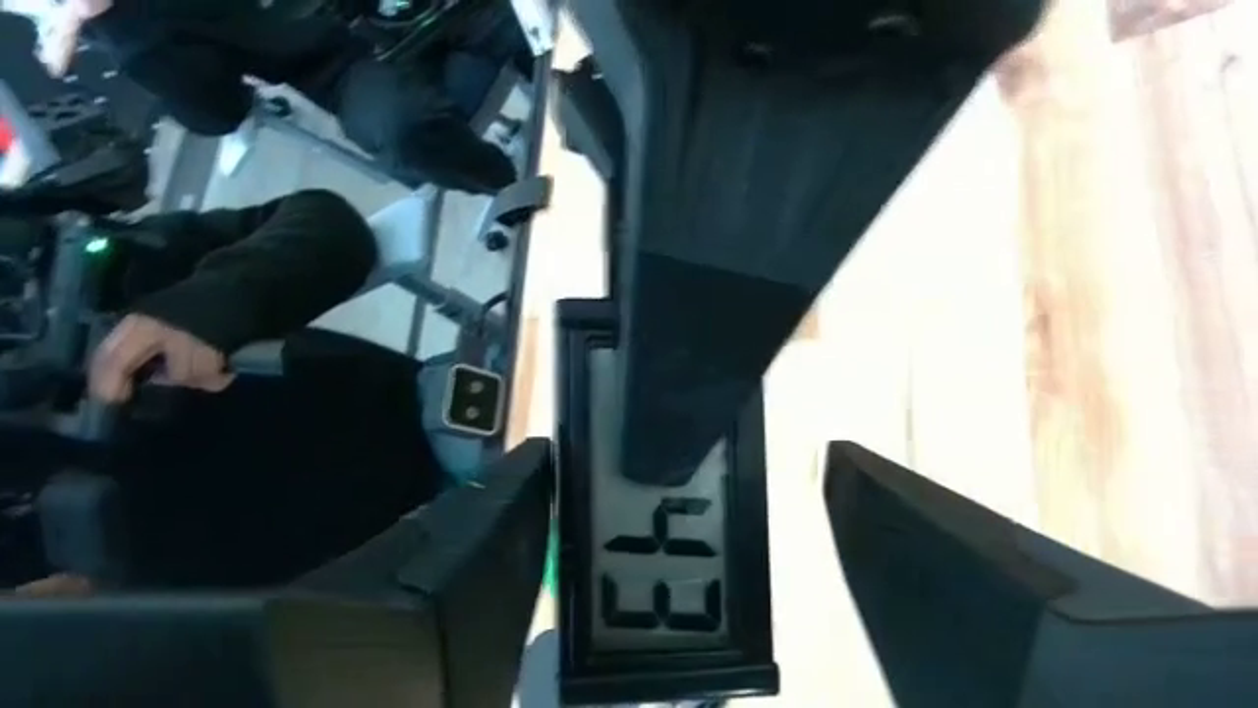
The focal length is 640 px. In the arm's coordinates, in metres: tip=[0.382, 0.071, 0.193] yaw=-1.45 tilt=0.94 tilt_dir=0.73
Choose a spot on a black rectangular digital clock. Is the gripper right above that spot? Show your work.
Black rectangular digital clock: pixel (659, 571)
Where the gripper would land: (690, 465)
Offset right in the image ≈ -0.002 m
Offset up in the image ≈ -0.017 m
Image right, in the arm's axes = (cos(yaw), sin(yaw)) = (cos(-1.45), sin(-1.45)) = (0.121, -0.993)
Image up, in the arm's axes = (-sin(yaw), cos(yaw)) = (0.993, 0.121)
Move = offset right · image right + offset up · image up = -0.002 · (0.121, -0.993) + (-0.017) · (0.993, 0.121) = (-0.017, 0.000) m
New position = tip + move = (0.382, 0.071) + (-0.017, 0.000) = (0.365, 0.071) m
Distance to move = √((-0.017)² + 0.000²) = 0.017 m
Lined up (within 0.02 m)? 0.017 < 0.02, so yes
